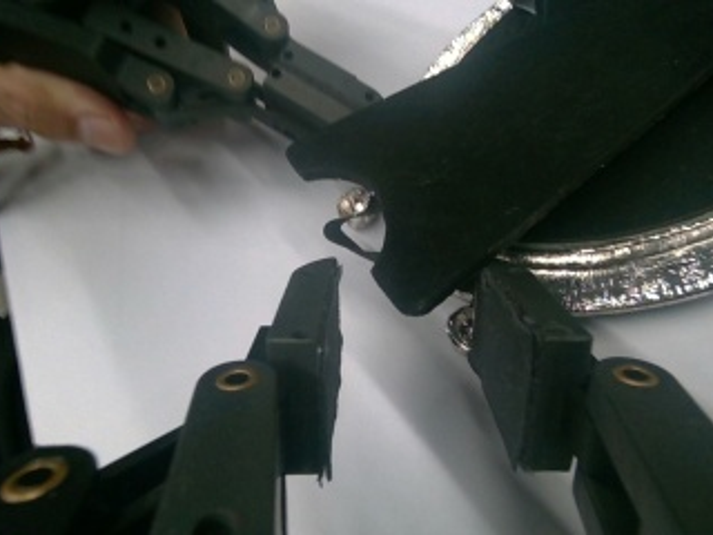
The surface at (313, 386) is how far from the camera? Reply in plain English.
Depth: 7.3 cm.
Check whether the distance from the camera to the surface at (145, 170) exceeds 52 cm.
Nope.
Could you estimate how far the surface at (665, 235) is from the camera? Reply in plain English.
Depth: 8.9 cm.
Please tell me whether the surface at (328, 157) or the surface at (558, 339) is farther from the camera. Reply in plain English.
The surface at (328, 157) is further.
